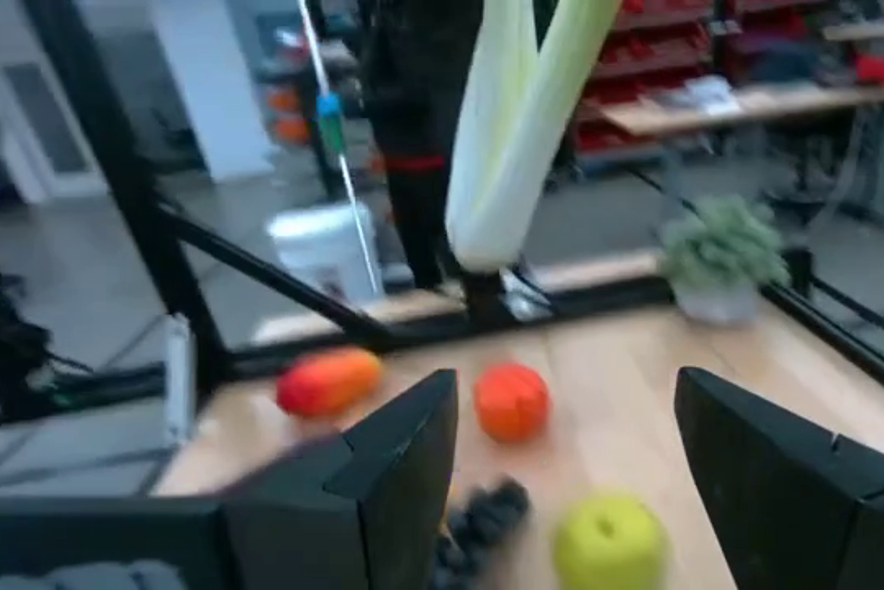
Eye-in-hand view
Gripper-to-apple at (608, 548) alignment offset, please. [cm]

4.6 right and 20.0 down

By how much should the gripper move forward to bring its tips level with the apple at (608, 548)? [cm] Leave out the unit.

15.2

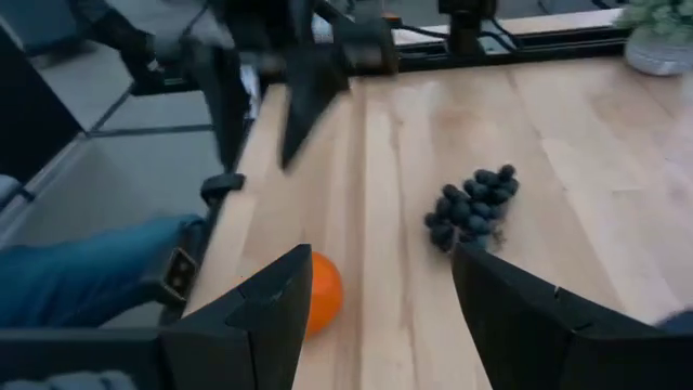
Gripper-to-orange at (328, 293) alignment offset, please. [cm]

2.7 left and 12.5 down

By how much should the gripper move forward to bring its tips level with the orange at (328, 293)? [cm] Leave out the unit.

15.4

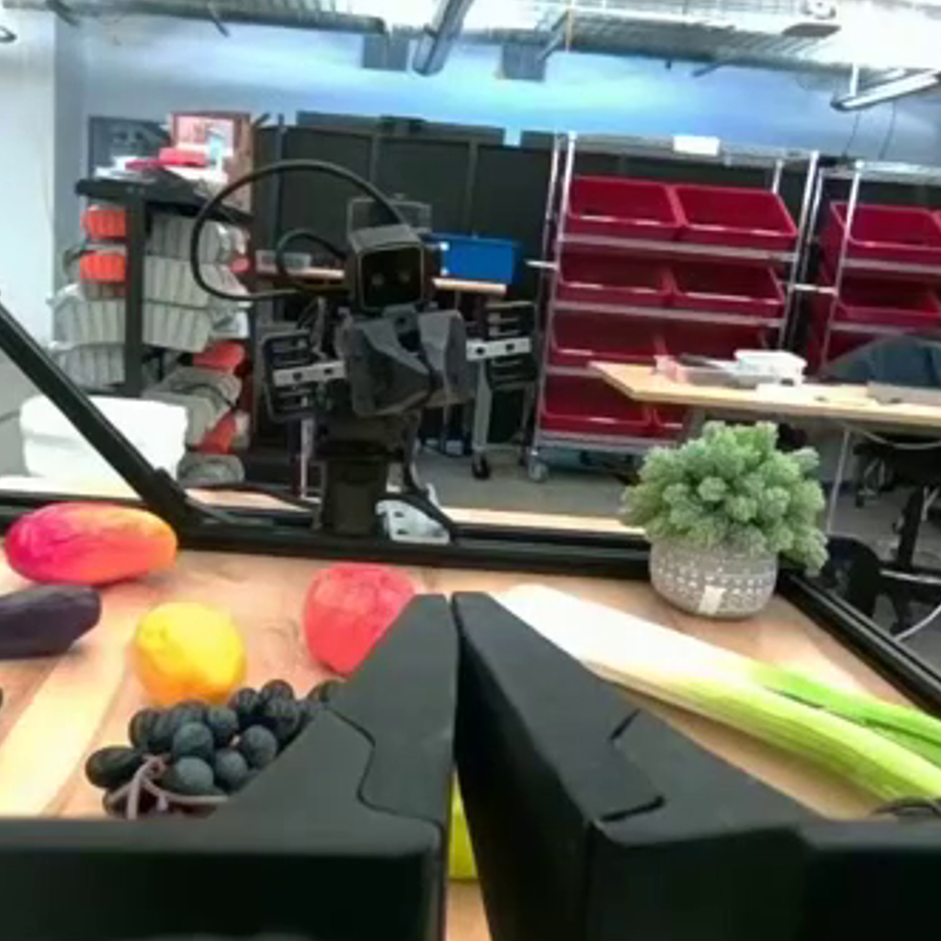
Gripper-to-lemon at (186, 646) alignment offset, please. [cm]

10.0 left and 20.0 down

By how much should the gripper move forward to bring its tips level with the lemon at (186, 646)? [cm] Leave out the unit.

32.3

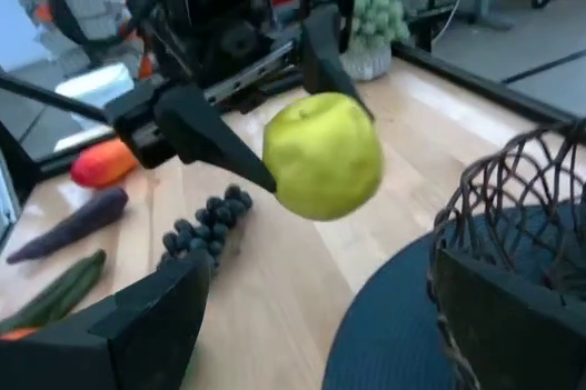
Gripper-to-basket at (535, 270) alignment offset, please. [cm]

18.8 right and 9.6 down

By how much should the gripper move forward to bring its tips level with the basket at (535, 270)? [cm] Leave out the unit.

15.2

